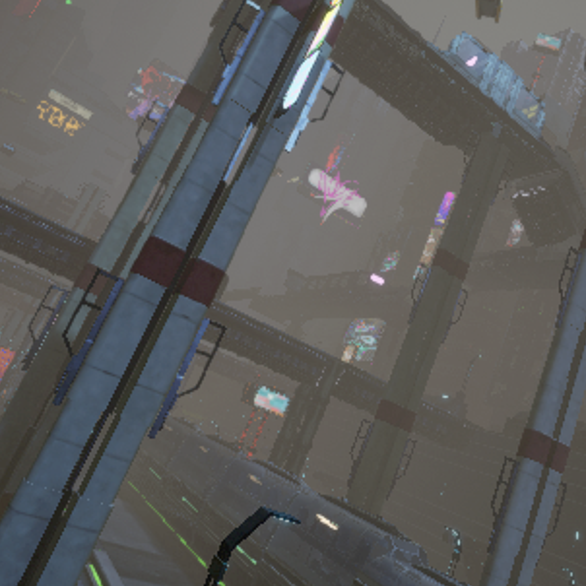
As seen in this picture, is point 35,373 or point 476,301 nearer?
point 35,373

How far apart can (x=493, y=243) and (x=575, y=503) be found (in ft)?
136

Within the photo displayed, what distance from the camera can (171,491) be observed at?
129ft

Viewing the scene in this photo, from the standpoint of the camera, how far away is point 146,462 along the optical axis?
46.0 meters

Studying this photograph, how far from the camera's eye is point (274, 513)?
9316mm

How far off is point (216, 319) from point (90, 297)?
10.7 m

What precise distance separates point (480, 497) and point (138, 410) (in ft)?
103

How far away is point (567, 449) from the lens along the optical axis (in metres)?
23.2

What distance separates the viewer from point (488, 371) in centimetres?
6702

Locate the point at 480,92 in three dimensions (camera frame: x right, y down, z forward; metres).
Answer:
(11.72, -12.48, 36.95)

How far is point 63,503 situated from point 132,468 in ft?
109

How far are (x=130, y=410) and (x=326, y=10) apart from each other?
12957 millimetres

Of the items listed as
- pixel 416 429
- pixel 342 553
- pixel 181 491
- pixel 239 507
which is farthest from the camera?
pixel 416 429

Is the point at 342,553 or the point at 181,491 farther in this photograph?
the point at 181,491

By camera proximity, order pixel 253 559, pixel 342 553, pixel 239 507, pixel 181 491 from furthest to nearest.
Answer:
pixel 181 491
pixel 239 507
pixel 253 559
pixel 342 553

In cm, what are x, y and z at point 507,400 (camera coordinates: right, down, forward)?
(2035, 1017, 5602)

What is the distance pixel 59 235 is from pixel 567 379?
991 inches

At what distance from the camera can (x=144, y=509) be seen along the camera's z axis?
1755 inches

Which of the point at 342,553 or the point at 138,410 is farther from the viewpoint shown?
the point at 342,553

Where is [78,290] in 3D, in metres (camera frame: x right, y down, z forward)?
(-8.26, -0.13, 26.69)

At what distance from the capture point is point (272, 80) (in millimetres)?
19117

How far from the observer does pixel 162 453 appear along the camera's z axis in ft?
163

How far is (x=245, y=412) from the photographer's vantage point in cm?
8239
